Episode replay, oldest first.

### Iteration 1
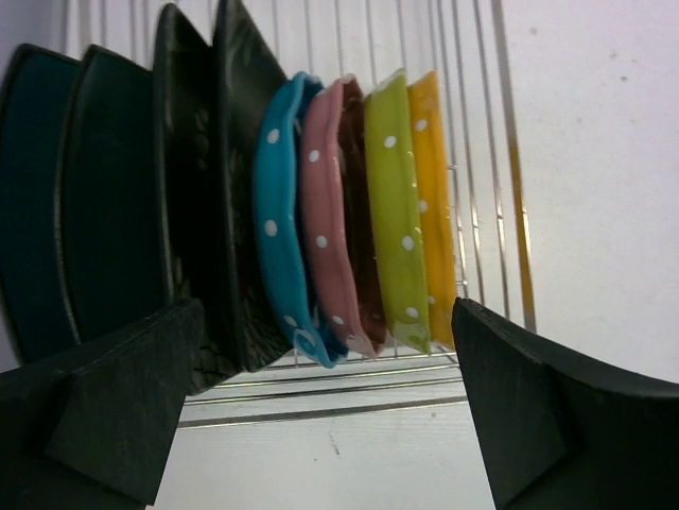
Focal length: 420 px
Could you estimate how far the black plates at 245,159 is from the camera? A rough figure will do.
approx. 20 centimetres

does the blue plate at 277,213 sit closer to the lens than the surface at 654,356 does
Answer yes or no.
yes


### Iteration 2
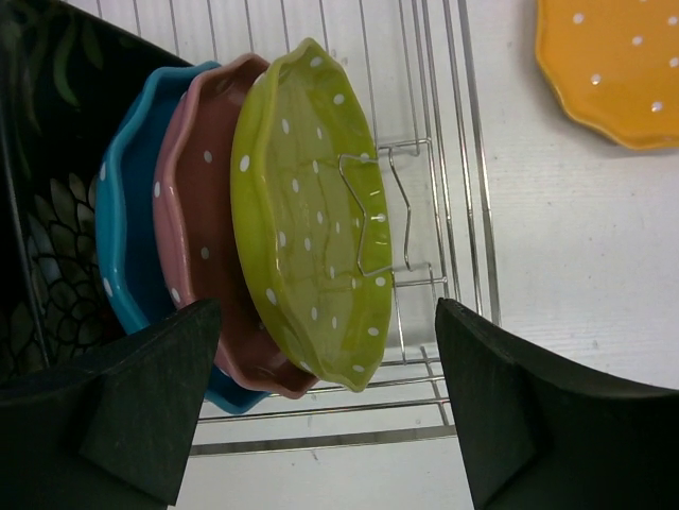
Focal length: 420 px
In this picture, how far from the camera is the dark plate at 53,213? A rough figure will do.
approx. 17 centimetres

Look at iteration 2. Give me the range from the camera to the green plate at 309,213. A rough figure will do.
approx. 22 centimetres

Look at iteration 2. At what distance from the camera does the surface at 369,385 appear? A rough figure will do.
approx. 35 centimetres


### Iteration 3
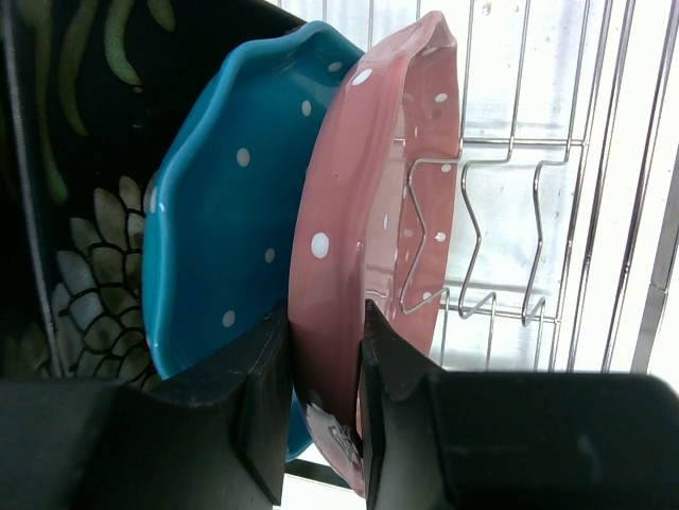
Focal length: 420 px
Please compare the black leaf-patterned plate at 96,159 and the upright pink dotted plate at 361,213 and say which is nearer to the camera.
the upright pink dotted plate

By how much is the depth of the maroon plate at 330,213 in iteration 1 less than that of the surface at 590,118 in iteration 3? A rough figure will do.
4 centimetres

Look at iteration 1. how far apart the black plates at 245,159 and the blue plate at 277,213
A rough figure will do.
approx. 3 centimetres


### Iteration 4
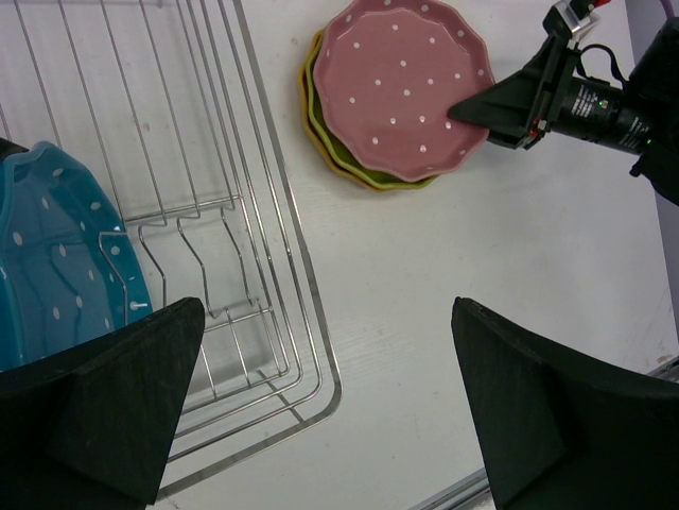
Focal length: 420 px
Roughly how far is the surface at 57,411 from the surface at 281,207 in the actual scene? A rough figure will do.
approx. 35 centimetres

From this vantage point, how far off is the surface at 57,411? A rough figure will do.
approx. 8 centimetres

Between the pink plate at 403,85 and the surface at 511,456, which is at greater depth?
the pink plate at 403,85


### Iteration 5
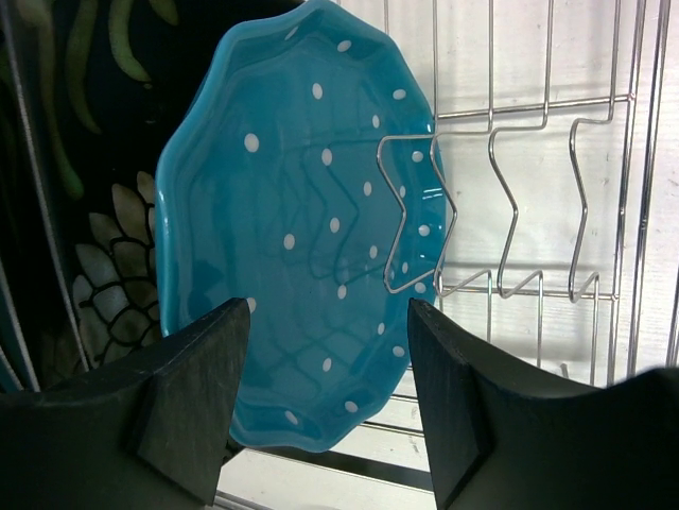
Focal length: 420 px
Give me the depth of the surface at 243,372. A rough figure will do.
approx. 15 centimetres

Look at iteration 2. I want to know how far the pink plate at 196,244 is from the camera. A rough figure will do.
approx. 18 centimetres


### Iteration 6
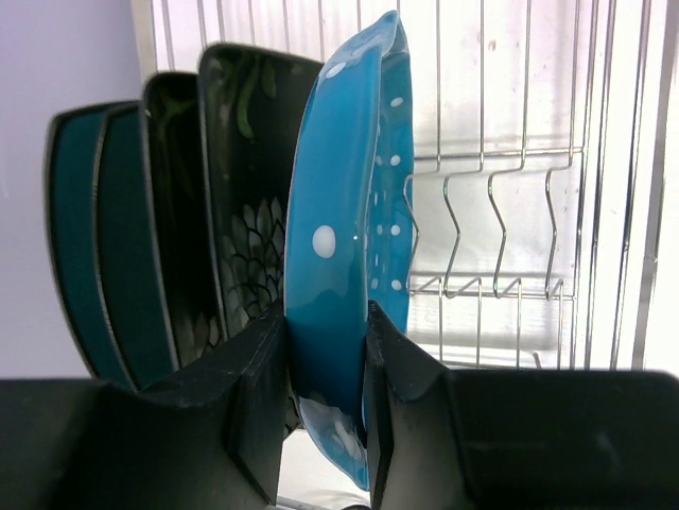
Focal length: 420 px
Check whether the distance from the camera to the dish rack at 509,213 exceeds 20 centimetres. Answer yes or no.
yes

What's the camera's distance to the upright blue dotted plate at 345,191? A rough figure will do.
approx. 10 centimetres

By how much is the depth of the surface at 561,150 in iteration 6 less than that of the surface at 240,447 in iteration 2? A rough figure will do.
6 centimetres

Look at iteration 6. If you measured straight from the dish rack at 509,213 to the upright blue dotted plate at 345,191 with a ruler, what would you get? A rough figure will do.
approx. 26 centimetres

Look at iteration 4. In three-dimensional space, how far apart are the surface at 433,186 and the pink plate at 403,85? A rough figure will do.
approx. 13 centimetres

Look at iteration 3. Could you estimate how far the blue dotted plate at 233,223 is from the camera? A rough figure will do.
approx. 14 centimetres

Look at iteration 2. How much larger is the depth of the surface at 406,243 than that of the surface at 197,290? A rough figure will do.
approx. 17 centimetres

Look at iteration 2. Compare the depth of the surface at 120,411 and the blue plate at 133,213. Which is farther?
the blue plate at 133,213

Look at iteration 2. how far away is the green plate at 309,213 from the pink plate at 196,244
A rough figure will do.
approx. 7 centimetres

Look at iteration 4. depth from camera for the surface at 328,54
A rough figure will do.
approx. 40 centimetres

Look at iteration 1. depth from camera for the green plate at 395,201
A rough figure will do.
approx. 21 centimetres

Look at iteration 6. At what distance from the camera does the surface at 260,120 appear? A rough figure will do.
approx. 20 centimetres

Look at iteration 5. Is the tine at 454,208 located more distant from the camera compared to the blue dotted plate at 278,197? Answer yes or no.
yes

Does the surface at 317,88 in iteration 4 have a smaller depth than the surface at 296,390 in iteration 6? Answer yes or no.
no

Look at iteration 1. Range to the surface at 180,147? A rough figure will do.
approx. 19 centimetres

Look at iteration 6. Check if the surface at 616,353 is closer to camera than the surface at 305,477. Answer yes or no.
yes

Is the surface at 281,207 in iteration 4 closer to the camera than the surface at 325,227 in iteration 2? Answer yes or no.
no

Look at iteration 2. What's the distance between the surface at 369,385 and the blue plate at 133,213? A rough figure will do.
approx. 25 centimetres

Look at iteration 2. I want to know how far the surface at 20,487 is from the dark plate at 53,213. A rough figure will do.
approx. 14 centimetres

